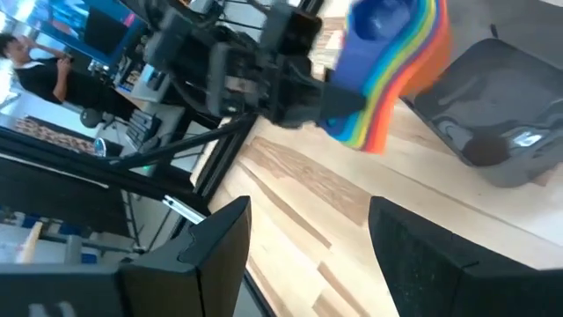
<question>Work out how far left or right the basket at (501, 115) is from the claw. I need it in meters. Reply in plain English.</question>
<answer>Seen from the wrist camera, the basket at (501, 115) is offset from the fingertips by 0.228m right.</answer>
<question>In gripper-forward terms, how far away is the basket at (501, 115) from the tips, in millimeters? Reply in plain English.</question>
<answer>The forward offset of the basket at (501, 115) from the gripper's fingertips along the tool axis is 217mm.</answer>
